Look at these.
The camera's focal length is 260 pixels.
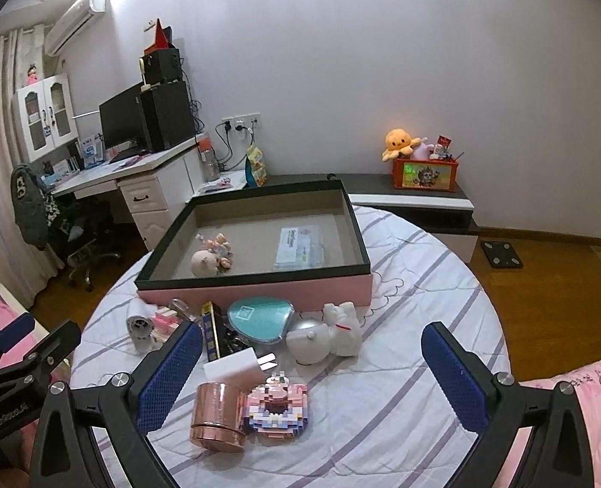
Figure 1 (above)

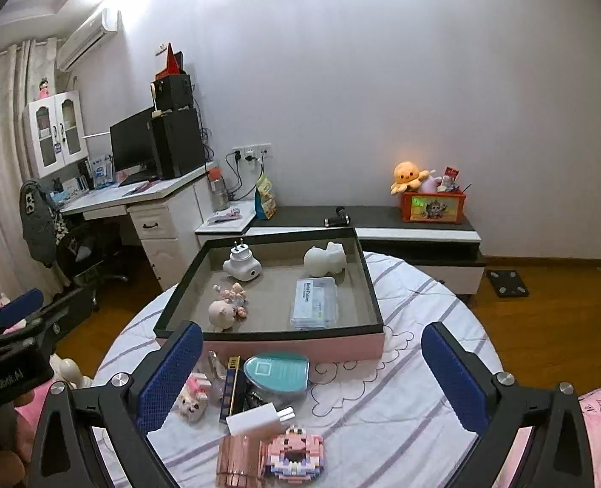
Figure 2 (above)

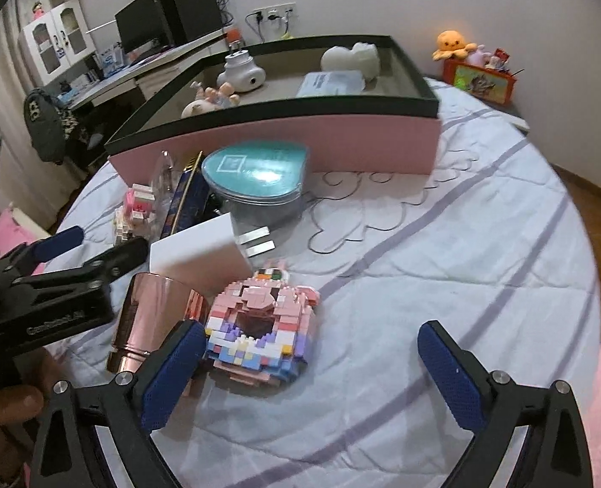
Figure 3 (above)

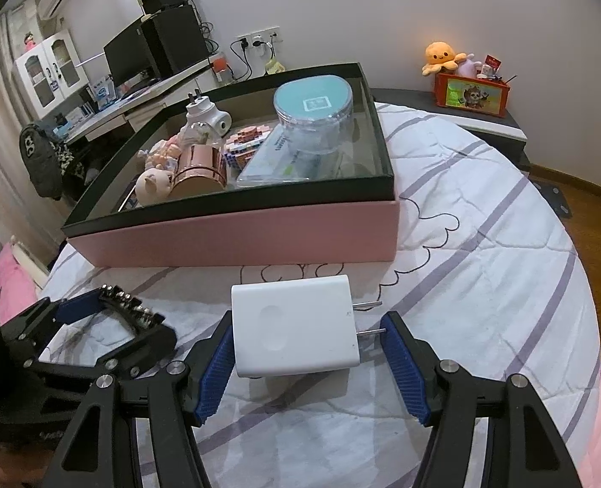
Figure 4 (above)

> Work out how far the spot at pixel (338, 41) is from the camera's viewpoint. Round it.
~97 centimeters.
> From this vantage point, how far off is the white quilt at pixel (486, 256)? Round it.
~13 centimeters.
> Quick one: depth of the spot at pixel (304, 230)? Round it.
~13 centimeters.
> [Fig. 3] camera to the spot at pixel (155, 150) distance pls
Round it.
~18 centimeters.
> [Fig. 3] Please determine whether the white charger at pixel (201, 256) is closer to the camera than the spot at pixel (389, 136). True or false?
True.
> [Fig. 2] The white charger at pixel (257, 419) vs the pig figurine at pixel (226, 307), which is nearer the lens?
The white charger.
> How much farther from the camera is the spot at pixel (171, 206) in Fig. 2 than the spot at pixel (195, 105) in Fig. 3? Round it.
96 centimeters.
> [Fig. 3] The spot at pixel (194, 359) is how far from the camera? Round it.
~9 centimeters.
